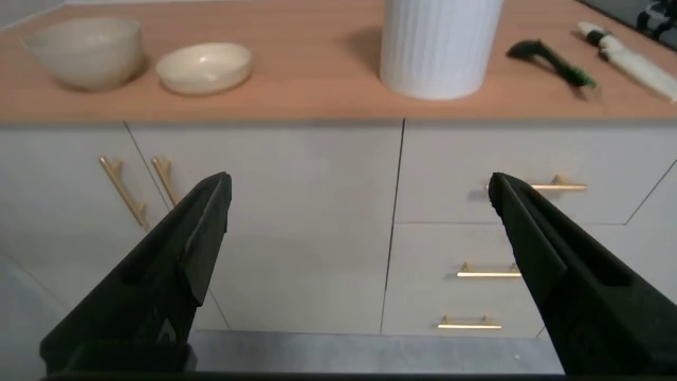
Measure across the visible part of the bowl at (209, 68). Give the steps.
Real size ≈ 12.5 cm
Endpoints: (158, 73), (251, 64)
Size in the image = √((251 - 158)² + (73 - 64)²) = 93 px
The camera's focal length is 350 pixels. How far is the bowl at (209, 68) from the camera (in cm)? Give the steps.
Depth = focal length · real size / size in the image = 350 · 12.5 / 93 = 47.0 cm
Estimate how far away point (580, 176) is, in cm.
50.3
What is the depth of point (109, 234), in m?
0.666
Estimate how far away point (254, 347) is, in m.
0.969
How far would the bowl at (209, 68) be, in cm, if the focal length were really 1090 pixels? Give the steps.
Depth = focal length · real size / size in the image = 1090 · 12.5 / 93 = 146.5 cm
